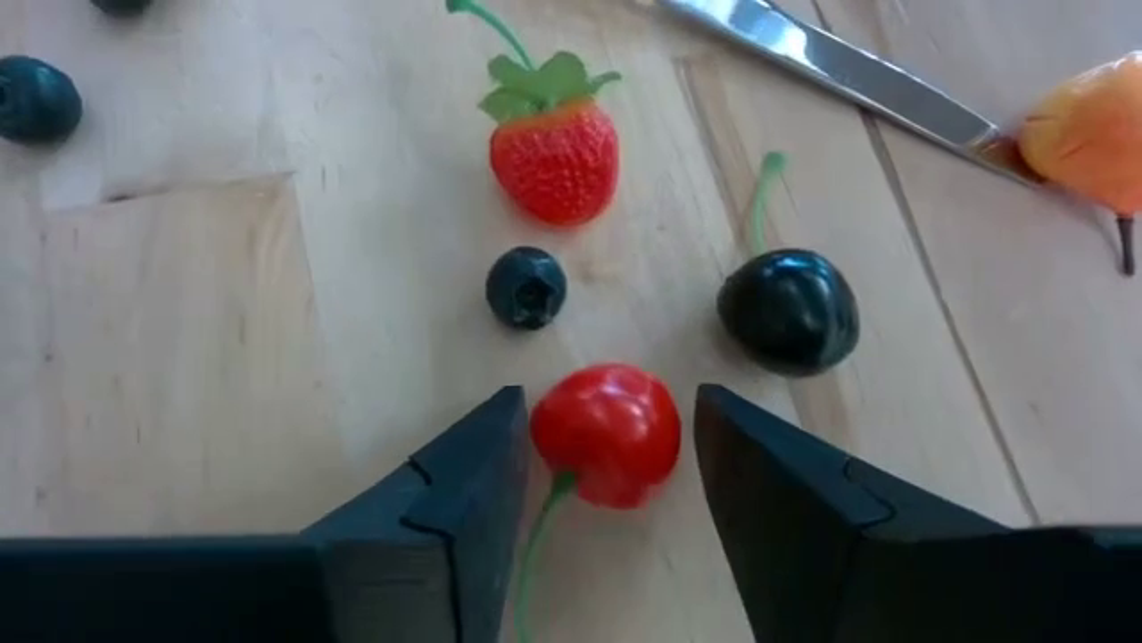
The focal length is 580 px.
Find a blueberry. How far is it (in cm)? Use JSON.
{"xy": [527, 286], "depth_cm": 10.6}
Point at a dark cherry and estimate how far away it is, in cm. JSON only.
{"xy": [789, 309], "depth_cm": 10.4}
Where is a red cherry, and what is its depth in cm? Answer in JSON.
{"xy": [609, 434], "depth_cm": 9.6}
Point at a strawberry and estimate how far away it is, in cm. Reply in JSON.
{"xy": [555, 154], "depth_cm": 10.7}
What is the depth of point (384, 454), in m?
0.103
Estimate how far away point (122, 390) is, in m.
0.099
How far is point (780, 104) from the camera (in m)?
0.137
